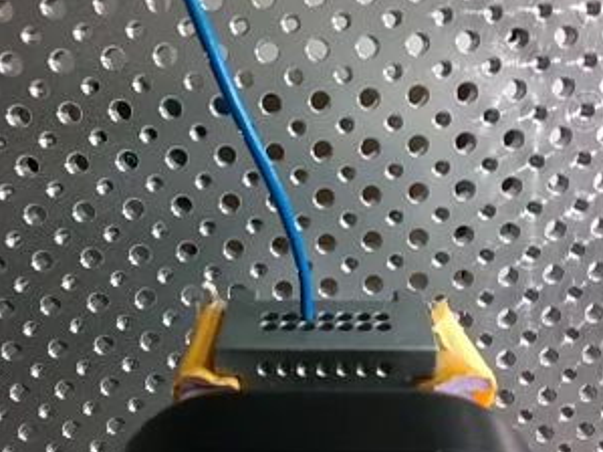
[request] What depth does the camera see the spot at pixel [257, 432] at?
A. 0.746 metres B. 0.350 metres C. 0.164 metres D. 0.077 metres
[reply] D
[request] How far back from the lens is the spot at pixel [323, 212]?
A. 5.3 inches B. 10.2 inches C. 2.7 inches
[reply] B
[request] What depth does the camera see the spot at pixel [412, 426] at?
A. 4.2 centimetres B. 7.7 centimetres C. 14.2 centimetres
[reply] B
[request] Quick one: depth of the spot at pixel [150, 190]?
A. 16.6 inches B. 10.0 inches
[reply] B
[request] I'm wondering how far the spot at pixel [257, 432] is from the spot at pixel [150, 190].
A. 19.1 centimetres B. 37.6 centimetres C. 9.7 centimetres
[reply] A
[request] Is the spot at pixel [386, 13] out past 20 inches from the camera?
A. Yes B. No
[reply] B
